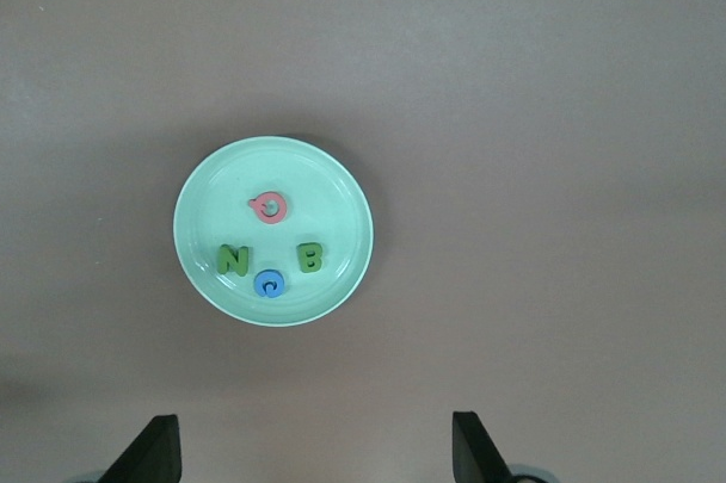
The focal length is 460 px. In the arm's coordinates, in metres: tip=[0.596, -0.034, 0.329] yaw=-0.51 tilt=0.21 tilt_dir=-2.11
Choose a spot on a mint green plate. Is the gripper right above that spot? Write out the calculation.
Mint green plate: pixel (326, 212)
Where the gripper would land: (334, 210)
Gap right in the picture ≈ -0.007 m
Gap up in the picture ≈ -0.002 m
Picture right, in the arm's axes = (cos(yaw), sin(yaw)) = (cos(-0.51), sin(-0.51)) = (0.873, -0.488)
Picture up, in the arm's axes = (-sin(yaw), cos(yaw)) = (0.488, 0.873)
Move = gap right × picture right + gap up × picture up = -0.007 × (0.873, -0.488) + (-0.002) × (0.488, 0.873) = (-0.007, 0.002) m
New position = tip + move = (0.596, -0.034) + (-0.007, 0.002) = (0.589, -0.032) m
Distance to move = √((-0.007)² + 0.002²) = 0.007 m
Lined up (within 0.02 m)? 0.007 < 0.02, so yes
